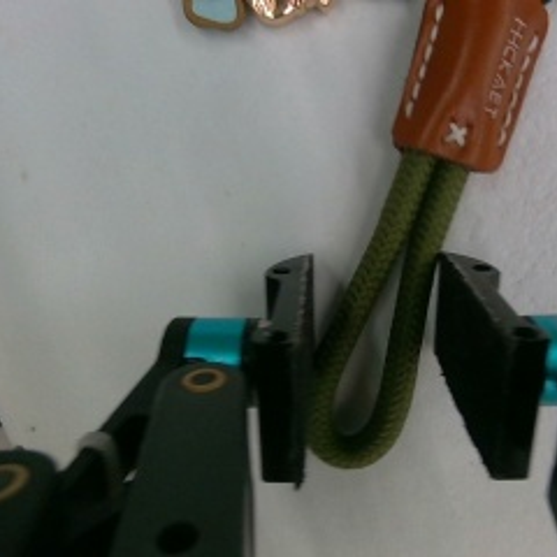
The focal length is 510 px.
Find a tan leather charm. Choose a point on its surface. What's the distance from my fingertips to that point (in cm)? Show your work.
Where the fingertips would meet: pixel (364, 307), depth ≈ 11.2 cm
Tan leather charm: pixel (479, 40), depth ≈ 9.5 cm
Ahead = object depth - fingertip depth = 9.5 - 11.2 = -1.7 cm
Right of the fingertips ≈ 2.1 cm
Down from the fingertips ≈ -5.2 cm
Total distance = sqrt(ahead^2 + right^2 + down^2) = sqrt((-1.7)^2 + 2.1^2 + (-5.2)^2) = 5.9 cm
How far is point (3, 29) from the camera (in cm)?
10.6
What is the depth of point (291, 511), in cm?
11.8
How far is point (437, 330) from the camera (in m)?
0.10
